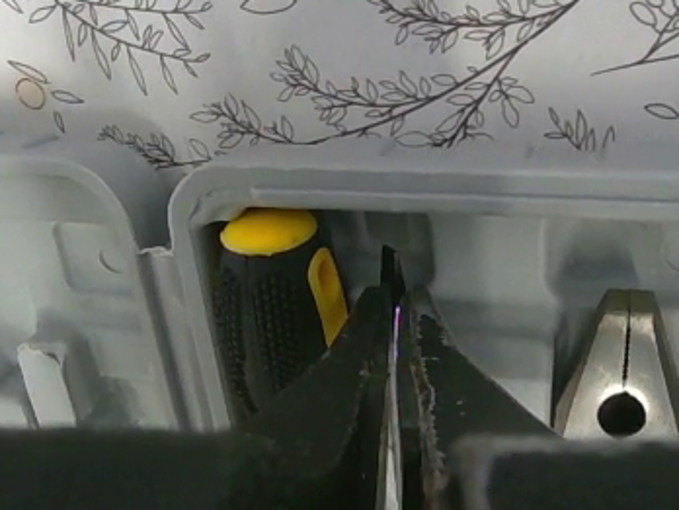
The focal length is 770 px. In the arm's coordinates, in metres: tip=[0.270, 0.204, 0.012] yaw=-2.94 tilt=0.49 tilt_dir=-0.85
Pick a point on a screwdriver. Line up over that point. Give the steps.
Screwdriver: pixel (279, 299)
Where the gripper would land: (408, 283)
Gap right in the picture: about -0.021 m
Gap up in the picture: about 0.004 m
Picture right, in the arm's axes = (cos(yaw), sin(yaw)) = (cos(-2.94), sin(-2.94)) = (-0.980, -0.200)
Picture up, in the arm's axes = (-sin(yaw), cos(yaw)) = (0.200, -0.980)
Move = gap right * picture right + gap up * picture up = -0.021 * (-0.980, -0.200) + 0.004 * (0.200, -0.980) = (0.021, 0.000) m
New position = tip + move = (0.270, 0.204) + (0.021, 0.000) = (0.291, 0.204) m
Length of the move = sqrt(0.021^2 + 0.000^2) = 0.021 m
Lined up before moving (within 0.02 m)? 0.021 >= 0.02, so no
